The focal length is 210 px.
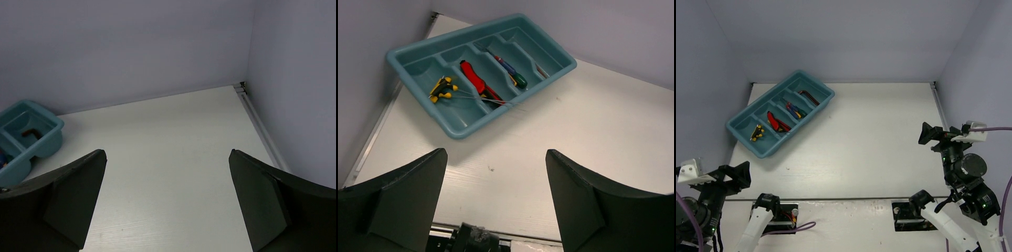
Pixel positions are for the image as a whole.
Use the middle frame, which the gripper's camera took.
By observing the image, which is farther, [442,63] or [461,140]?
[442,63]

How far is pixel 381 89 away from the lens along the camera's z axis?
1.672 feet

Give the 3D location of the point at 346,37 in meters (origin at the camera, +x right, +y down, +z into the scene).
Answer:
(-0.267, -0.157, 0.346)

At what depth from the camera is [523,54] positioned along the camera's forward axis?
0.661 m

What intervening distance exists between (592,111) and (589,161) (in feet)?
0.657

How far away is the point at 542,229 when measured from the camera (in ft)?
1.557

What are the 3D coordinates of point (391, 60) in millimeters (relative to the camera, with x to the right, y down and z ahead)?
(-269, -165, 484)

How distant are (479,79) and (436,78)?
0.120 metres

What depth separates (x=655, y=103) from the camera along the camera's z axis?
84.9 cm

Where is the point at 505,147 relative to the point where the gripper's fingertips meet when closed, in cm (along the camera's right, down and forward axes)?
(1.0, 3.2, 40.8)

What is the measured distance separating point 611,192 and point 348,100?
0.471 metres

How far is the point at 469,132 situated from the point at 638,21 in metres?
0.736

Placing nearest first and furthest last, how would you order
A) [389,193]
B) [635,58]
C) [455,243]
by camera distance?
[389,193] → [455,243] → [635,58]

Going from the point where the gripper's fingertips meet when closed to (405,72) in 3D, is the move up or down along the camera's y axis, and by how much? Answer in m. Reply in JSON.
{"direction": "up", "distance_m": 0.150}

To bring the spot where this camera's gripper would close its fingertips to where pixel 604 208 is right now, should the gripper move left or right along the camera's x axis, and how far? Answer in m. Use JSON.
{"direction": "right", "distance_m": 0.037}

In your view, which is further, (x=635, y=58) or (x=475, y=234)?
(x=635, y=58)

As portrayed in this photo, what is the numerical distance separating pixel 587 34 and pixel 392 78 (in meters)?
0.707

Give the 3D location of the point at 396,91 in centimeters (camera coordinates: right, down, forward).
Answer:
(-29.8, -10.6, 56.7)

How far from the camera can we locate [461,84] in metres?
0.545

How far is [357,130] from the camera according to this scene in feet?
1.461

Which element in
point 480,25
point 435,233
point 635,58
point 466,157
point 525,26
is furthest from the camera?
point 635,58

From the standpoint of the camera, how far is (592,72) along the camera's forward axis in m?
0.838

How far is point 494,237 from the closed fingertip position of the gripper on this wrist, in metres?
0.236

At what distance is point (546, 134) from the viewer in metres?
0.617

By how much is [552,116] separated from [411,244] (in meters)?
0.606

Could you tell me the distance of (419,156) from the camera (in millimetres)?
484

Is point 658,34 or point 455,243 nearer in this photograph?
point 455,243
